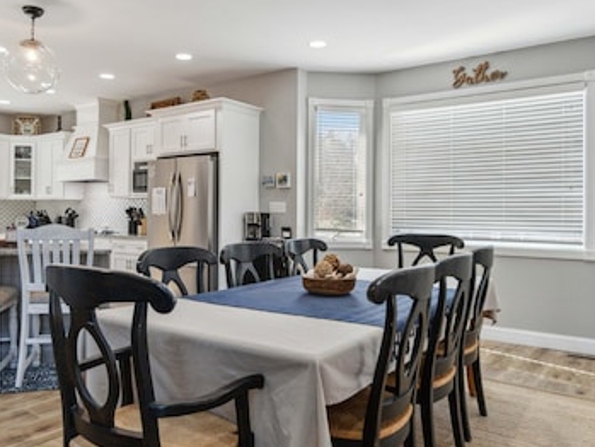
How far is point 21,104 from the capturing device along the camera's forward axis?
7.19 metres

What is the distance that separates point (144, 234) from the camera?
6332 mm

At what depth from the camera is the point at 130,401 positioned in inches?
75.6

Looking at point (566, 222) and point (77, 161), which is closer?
point (566, 222)

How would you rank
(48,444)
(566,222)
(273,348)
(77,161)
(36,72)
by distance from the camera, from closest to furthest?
(273,348), (48,444), (36,72), (566,222), (77,161)

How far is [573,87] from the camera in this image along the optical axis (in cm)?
475

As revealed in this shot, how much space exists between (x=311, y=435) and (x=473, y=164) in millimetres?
4291

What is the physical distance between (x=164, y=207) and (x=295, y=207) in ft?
4.66

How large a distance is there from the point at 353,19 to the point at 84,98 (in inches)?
159

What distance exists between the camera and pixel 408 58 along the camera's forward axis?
523 cm

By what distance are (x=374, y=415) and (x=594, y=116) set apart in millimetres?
4025

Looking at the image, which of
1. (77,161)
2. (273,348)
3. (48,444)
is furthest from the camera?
(77,161)

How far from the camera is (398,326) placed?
195 centimetres

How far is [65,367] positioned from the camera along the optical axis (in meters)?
1.47

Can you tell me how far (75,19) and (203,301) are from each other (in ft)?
9.75

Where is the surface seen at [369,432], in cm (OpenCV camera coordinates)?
(21, 64, 161)

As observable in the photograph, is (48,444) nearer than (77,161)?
Yes

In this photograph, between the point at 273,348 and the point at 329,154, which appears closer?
the point at 273,348

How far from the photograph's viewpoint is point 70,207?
764cm

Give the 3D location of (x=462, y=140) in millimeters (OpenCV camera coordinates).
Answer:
(1566, -782, 5268)

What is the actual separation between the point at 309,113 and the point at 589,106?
2478mm

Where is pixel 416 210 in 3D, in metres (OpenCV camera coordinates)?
(1.19, -0.12, 5.49)

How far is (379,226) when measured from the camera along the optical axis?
561 centimetres
